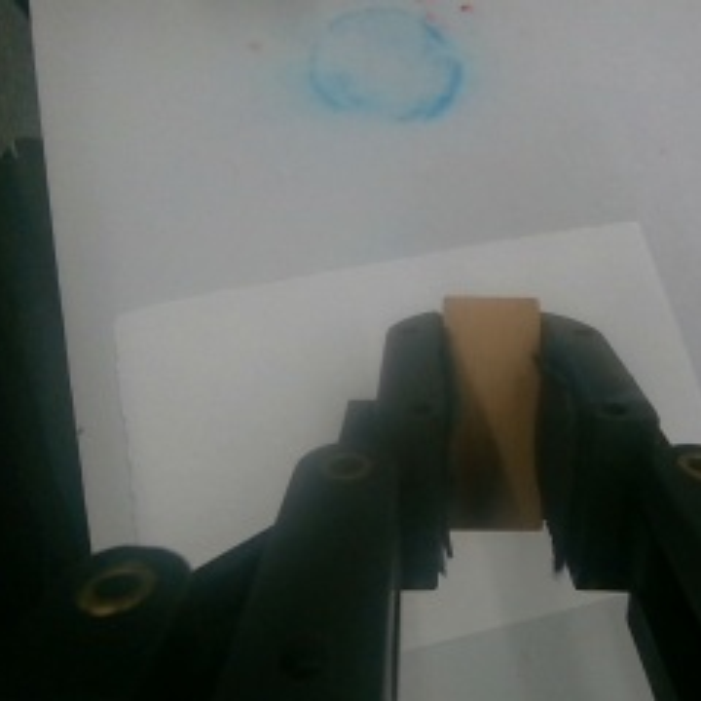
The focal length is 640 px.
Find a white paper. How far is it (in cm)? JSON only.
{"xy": [246, 360], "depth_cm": 17.0}
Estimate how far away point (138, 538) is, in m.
0.154
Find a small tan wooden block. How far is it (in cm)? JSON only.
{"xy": [492, 325], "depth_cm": 10.0}
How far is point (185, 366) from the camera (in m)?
0.168
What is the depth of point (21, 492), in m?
0.156
